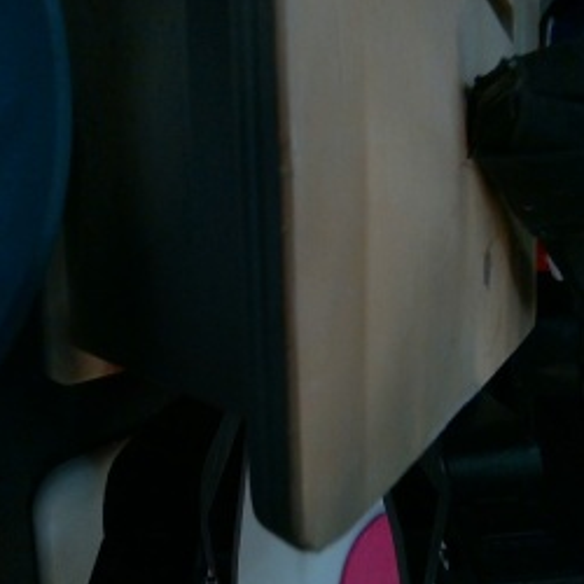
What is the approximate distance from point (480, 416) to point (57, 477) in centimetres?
13.0

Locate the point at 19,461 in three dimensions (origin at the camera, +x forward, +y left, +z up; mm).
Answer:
(117, 87, -41)

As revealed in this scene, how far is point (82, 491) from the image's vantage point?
0.125 metres

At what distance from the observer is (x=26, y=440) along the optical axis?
11.8cm

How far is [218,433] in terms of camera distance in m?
0.085

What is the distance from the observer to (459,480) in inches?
2.87

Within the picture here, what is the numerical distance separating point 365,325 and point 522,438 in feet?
0.151

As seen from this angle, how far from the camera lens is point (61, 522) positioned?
0.394 feet

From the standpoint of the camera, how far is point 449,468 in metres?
0.076

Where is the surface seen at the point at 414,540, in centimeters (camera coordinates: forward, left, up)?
(10.2, -3.5, -5.3)

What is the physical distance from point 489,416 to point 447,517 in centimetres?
1.9

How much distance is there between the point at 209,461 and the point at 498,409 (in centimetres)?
6.7

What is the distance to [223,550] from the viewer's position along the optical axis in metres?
0.099

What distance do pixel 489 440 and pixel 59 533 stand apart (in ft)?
0.430

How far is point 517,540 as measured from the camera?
68 mm

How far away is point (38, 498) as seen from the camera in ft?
0.391

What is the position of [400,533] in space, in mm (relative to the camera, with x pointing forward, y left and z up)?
(104, -31, -52)
